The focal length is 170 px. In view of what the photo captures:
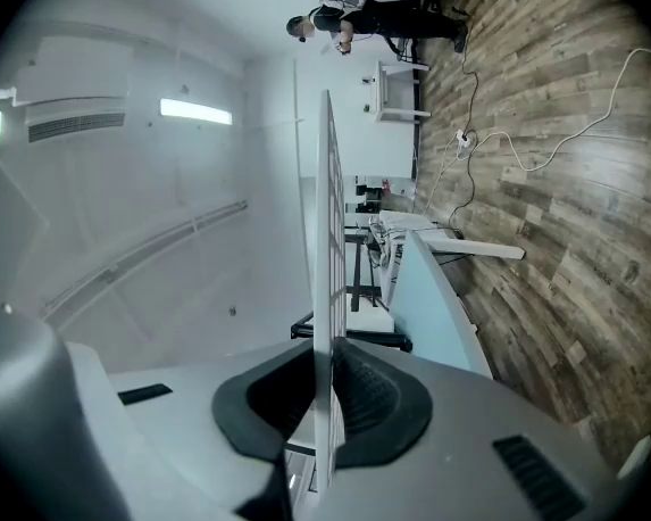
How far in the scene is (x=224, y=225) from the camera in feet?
9.622

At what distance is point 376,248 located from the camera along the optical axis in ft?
5.353

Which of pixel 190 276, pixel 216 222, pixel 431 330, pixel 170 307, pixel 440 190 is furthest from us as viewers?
pixel 216 222

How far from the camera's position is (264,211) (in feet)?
11.016

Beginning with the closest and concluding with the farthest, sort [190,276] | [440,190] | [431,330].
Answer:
[431,330], [440,190], [190,276]

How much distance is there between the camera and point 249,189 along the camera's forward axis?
322.8cm

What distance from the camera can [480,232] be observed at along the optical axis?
41.70 inches

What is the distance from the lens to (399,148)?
2414mm

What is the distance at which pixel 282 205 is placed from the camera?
3.244m

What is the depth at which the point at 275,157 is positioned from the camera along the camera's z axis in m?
2.846

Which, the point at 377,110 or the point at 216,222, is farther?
the point at 216,222

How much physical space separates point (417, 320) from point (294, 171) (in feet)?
10.199

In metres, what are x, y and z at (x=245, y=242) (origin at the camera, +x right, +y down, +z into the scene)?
(-1.789, -0.388, 3.666)

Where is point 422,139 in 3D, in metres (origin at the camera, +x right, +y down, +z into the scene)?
(1.495, -1.871, 2.109)

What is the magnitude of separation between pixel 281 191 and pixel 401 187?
2.238 meters

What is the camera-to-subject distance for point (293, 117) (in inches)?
96.60

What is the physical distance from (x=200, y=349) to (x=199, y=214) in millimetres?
2237

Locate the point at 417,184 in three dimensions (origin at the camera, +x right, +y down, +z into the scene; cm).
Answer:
(151.0, -123.6, 247.5)

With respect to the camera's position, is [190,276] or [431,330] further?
[190,276]

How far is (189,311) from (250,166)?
2.838 m

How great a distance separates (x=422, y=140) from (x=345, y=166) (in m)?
1.333

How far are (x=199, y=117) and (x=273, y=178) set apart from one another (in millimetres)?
1694

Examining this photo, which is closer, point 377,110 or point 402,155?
point 377,110
